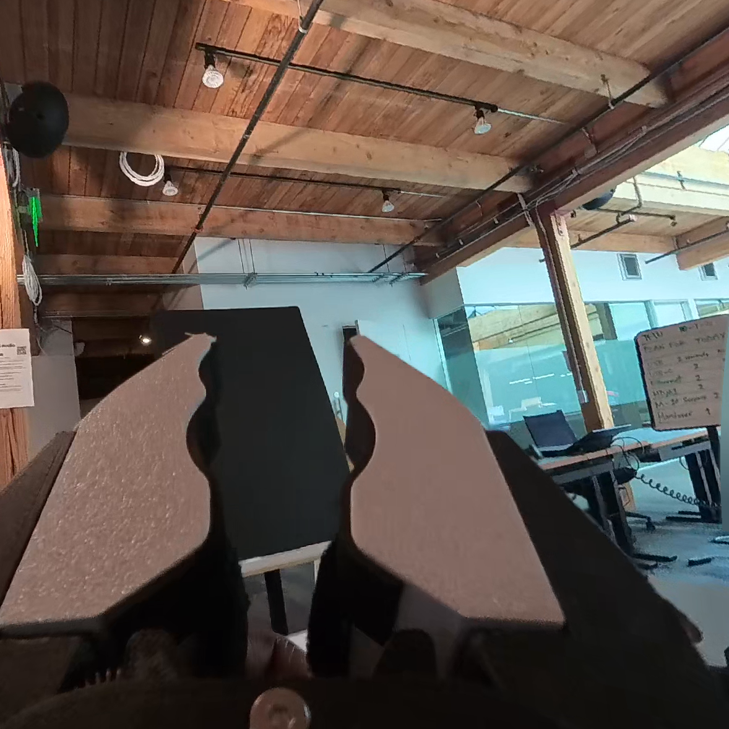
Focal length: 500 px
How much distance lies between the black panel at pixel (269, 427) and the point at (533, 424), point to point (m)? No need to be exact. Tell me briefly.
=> About 4.0 metres.
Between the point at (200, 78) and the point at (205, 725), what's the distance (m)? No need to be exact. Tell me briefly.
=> Around 3.8 metres, point to point.
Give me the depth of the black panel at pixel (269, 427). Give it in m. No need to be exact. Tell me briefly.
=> Somewhere near 0.8 metres.
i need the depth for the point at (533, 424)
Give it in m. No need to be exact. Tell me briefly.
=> Around 4.5 metres.
